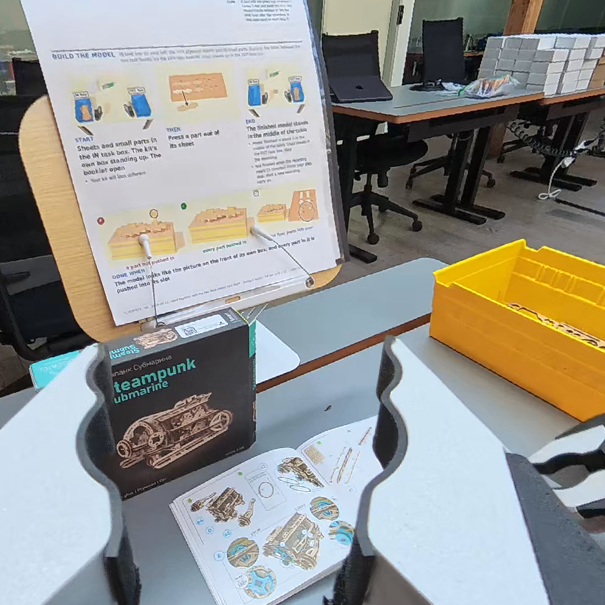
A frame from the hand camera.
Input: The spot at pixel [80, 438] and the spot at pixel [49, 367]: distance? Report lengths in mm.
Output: 314 mm
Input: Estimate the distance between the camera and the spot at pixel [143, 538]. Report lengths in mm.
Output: 398 mm
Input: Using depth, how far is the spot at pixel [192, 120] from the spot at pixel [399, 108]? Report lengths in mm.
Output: 2233 mm
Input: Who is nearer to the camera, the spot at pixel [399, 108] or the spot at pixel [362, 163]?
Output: the spot at pixel [399, 108]
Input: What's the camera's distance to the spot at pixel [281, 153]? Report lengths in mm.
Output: 553 mm
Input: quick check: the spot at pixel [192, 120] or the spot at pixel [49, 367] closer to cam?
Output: the spot at pixel [49, 367]
